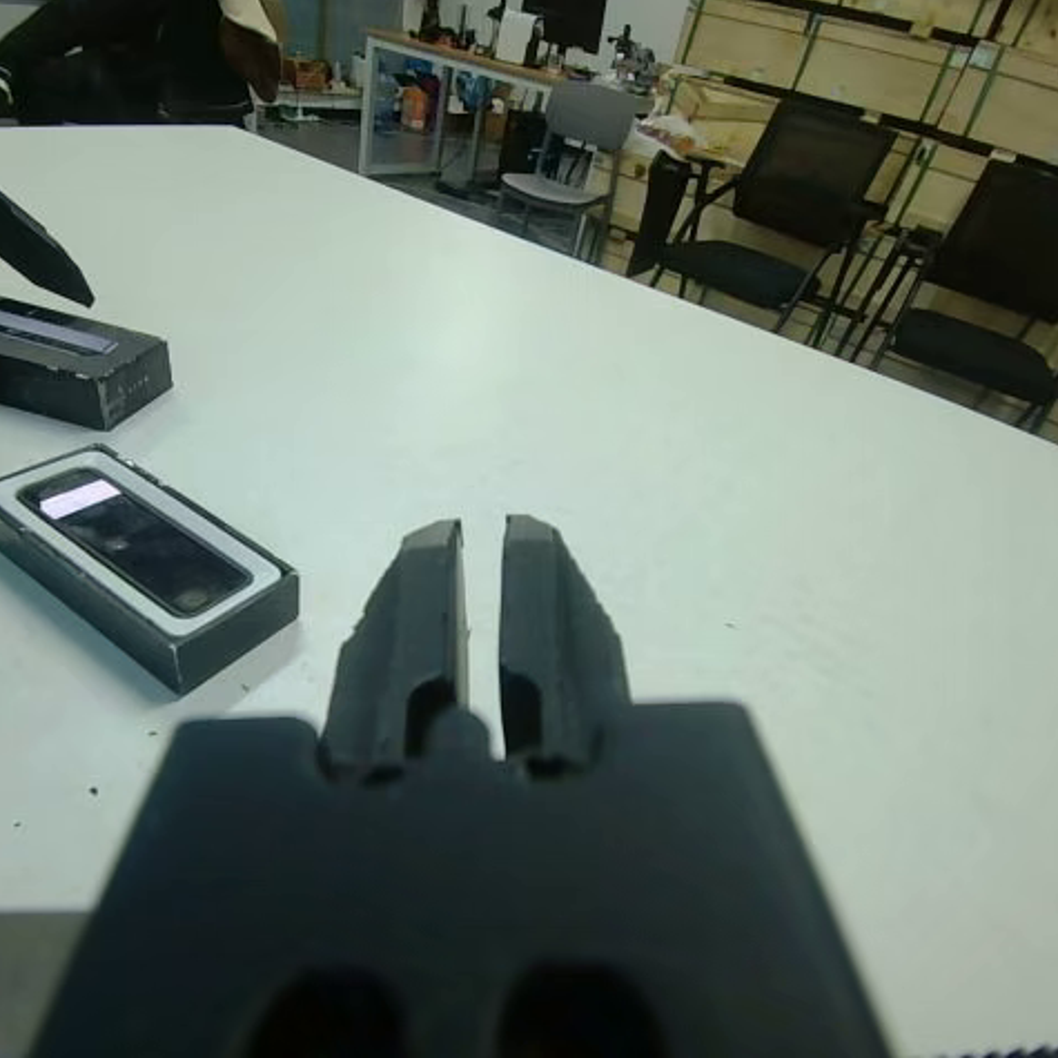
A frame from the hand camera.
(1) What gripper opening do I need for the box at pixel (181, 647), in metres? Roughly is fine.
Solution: 0.05 metres
